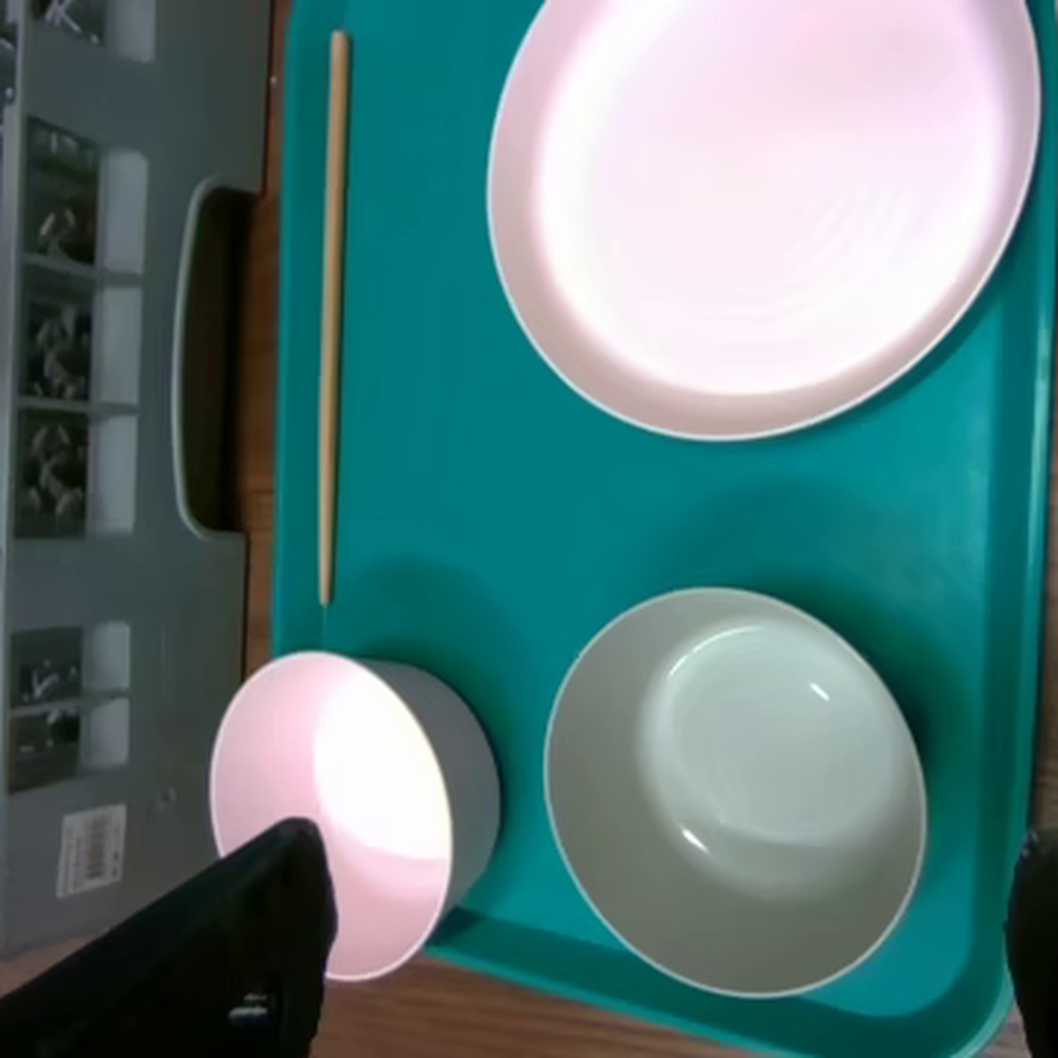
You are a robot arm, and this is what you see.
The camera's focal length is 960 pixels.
Question: A person stands in front of the camera, facing it. Which of their hands, right or left, is nearer to the large pink plate located at [762, 151]?
Answer: left

Question: Of the two sideways gaps around the smaller pink dish located at [351, 736], is the gap to the left border the smaller one?
Answer: yes

